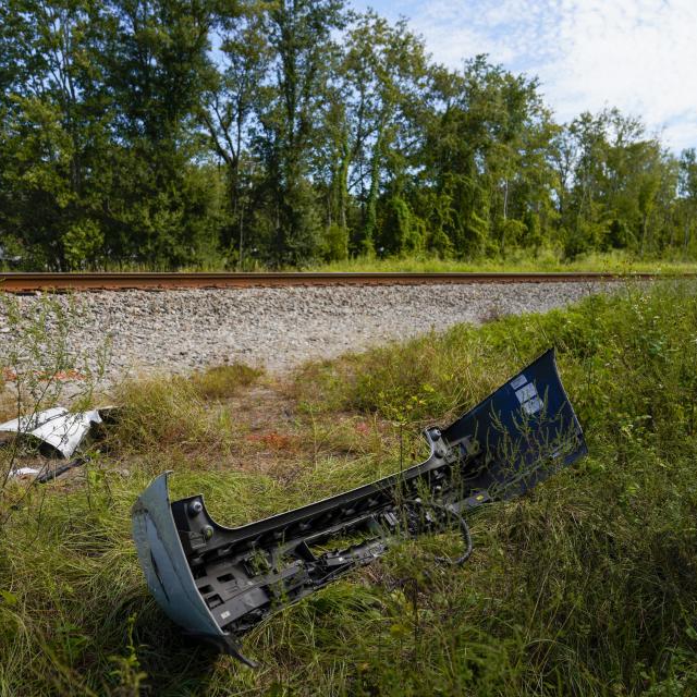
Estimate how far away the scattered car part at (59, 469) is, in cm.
426.8
